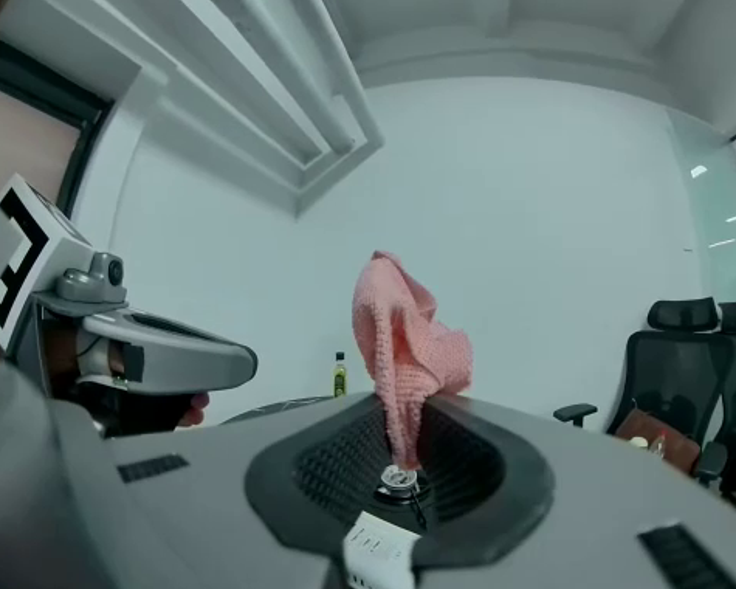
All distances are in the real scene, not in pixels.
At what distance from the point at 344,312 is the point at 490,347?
749 mm

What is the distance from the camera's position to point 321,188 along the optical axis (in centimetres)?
135.9

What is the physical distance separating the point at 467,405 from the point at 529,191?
126.3 cm

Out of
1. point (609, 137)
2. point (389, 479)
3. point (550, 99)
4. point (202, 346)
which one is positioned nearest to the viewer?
point (202, 346)

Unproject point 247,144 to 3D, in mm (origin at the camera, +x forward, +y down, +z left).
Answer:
(1057, -760, 659)

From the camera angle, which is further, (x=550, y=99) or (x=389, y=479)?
(x=550, y=99)

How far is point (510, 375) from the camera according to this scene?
3.092 feet

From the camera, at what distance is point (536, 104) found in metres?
0.91

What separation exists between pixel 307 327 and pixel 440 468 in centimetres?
129.7

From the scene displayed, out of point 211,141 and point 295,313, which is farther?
point 295,313

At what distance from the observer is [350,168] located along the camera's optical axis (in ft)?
4.26

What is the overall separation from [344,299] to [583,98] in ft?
6.38

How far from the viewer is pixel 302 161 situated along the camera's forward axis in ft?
4.68

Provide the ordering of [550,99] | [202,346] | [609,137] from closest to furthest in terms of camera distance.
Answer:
[202,346] < [609,137] < [550,99]

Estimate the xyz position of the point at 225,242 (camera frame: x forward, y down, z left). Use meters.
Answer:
(0.993, -0.223, 0.648)

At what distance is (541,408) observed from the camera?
88.1 cm

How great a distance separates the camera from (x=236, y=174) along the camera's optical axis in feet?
3.36

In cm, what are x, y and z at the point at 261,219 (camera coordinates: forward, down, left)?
(117.8, -38.5, 57.1)

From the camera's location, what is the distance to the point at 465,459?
0.227 ft

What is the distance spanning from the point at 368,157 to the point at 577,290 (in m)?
1.35

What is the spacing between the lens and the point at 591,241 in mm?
814

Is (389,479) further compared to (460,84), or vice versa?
(460,84)

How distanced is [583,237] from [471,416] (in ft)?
4.23
